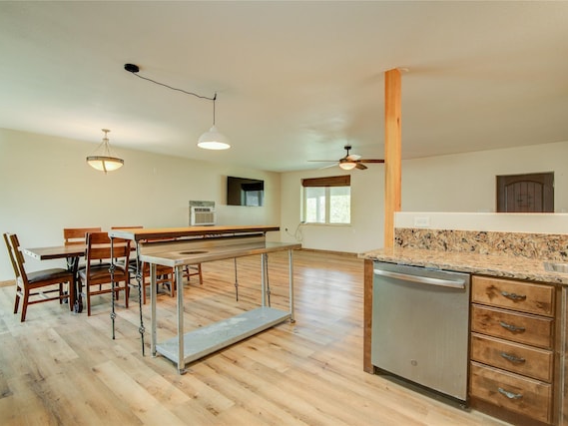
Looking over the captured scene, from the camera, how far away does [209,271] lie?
5.55 metres

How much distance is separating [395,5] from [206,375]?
9.28 feet

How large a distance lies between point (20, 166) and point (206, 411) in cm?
513

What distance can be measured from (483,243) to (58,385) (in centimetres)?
320

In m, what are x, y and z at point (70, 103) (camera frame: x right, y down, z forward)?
(-2.50, -1.28, 3.28)

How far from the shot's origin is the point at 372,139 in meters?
4.99

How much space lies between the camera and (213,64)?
2.45m

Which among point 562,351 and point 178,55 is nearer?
point 562,351

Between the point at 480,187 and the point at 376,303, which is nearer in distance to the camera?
the point at 376,303

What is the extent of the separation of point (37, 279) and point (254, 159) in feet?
15.6

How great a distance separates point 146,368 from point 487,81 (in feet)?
13.2

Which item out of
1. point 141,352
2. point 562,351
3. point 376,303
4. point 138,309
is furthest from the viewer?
point 138,309

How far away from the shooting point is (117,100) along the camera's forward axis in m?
3.19

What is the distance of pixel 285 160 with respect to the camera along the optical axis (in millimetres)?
7024

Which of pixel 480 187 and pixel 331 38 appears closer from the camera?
pixel 331 38

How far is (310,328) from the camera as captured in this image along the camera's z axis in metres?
2.91

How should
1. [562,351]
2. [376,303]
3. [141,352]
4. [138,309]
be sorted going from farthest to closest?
[138,309]
[141,352]
[376,303]
[562,351]

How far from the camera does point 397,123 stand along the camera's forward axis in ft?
8.39

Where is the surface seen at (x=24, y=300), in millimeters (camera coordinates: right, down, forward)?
(-2778, 941, 3004)

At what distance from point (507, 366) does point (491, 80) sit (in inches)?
102

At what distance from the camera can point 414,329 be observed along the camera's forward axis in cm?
185

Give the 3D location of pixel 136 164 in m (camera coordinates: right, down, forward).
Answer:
(-3.12, -1.03, 5.93)

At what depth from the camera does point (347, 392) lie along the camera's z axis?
1.90m
